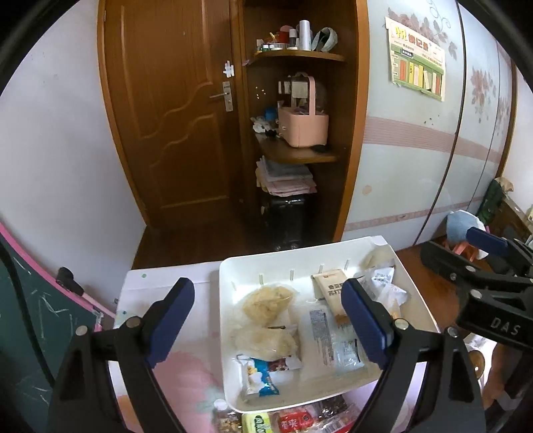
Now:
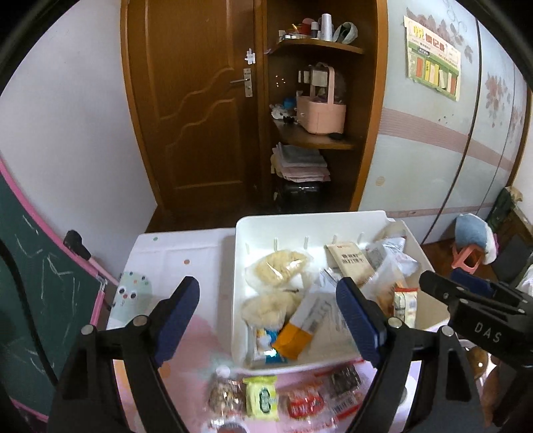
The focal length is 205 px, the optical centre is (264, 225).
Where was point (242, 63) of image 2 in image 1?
[221, 76]
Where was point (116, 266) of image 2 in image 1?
[110, 293]
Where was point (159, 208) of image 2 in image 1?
[147, 229]
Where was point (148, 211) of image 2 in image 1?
[137, 234]
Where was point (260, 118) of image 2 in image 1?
[242, 131]
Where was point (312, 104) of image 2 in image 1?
[293, 117]
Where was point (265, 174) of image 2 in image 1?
[251, 187]
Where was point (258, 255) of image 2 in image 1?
[245, 292]
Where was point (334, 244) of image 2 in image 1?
[320, 274]
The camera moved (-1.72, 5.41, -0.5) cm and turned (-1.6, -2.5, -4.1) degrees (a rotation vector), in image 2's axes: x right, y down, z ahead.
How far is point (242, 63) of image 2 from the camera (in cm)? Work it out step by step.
In image 1: (221, 76)
Lens distortion: too large to triangulate
Depth ≈ 91.7 cm
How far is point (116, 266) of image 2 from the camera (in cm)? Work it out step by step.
In image 1: (110, 293)
Lens distortion: too large to triangulate
Depth ≈ 91.4 cm
